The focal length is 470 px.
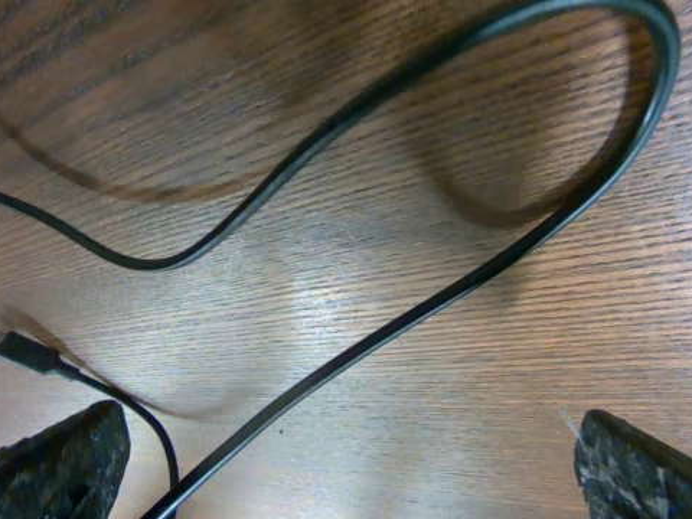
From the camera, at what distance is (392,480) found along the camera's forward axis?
7.62 inches

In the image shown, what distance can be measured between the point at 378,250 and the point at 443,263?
1.6cm

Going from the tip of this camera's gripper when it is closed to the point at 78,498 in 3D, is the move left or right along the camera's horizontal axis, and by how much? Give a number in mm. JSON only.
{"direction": "left", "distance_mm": 49}

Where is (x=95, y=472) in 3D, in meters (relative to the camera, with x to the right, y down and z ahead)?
(-0.045, 0.038, 0.084)

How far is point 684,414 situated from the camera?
11.7 cm

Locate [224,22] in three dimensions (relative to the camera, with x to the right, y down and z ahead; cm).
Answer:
(-2.4, -4.7, 9.3)

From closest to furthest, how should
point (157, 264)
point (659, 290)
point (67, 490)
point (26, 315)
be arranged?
point (67, 490)
point (659, 290)
point (157, 264)
point (26, 315)

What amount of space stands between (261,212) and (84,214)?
0.066 m

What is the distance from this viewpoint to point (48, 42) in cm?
11.1

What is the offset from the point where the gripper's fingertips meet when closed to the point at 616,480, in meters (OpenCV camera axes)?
(0.045, 0.004, -0.015)

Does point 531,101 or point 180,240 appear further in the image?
point 180,240

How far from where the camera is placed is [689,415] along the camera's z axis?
0.117 meters

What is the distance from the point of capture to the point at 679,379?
0.363ft

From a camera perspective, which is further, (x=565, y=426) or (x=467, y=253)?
(x=565, y=426)

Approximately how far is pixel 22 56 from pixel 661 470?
0.522 feet

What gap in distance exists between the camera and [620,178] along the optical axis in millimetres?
86

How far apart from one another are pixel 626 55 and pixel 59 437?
0.361 ft

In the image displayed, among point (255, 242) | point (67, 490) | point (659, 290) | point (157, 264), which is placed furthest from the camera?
point (157, 264)

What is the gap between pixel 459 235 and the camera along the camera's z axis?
106mm

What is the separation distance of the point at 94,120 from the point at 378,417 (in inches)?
5.04

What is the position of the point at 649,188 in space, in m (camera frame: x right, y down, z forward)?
(0.057, -0.013, 0.085)

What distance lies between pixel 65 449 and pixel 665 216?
11.4 centimetres

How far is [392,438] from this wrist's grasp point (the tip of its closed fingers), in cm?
8.5

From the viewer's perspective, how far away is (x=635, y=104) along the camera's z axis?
78mm

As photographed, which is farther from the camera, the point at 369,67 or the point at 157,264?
the point at 157,264

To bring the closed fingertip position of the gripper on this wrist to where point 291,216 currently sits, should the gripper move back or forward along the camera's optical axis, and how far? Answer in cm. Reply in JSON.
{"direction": "forward", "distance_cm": 2.5}

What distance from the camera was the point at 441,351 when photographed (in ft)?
0.436
